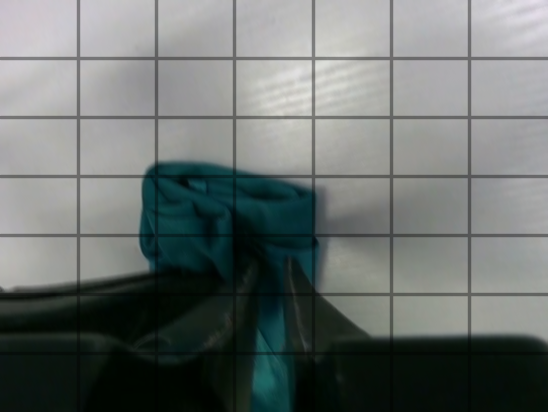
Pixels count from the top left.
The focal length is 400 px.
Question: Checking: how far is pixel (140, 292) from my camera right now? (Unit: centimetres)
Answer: 14.4 cm

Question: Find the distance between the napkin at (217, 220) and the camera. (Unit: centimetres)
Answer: 16.1 cm

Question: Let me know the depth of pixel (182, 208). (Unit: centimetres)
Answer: 16.4 cm

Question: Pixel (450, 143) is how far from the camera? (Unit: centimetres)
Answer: 13.3 cm

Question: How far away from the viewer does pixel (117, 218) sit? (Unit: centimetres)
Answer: 20.1 cm

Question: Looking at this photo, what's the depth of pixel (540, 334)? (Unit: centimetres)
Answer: 14.1 cm

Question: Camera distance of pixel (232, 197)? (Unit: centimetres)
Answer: 16.1 cm

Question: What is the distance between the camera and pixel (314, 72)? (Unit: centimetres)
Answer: 14.2 cm

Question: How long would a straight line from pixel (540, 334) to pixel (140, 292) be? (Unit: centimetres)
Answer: 14.7 cm

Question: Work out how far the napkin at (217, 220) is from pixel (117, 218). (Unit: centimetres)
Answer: 6.9 cm

